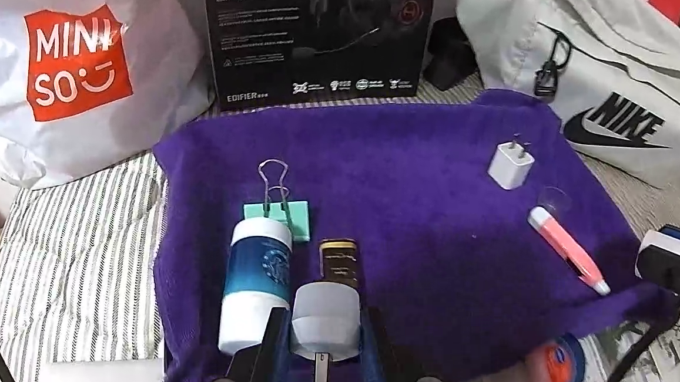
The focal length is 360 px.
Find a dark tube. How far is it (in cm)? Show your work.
Location: (340, 263)
Edge pixels: (321, 264), (359, 264)
Span in pixels = 359 − 321 = 38 px
True span ≈ 2.3 cm
Depth = focal length × true span / span in pixels = 360 × 2.3 / 38 = 21.8 cm
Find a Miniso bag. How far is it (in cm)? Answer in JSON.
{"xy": [60, 43], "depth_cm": 17.4}
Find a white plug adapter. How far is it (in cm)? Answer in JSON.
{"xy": [325, 325], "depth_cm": 10.7}
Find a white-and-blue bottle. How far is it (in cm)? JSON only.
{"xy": [255, 283], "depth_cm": 17.8}
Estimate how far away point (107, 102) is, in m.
0.223
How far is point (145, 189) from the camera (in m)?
0.273
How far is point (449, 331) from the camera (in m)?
0.200
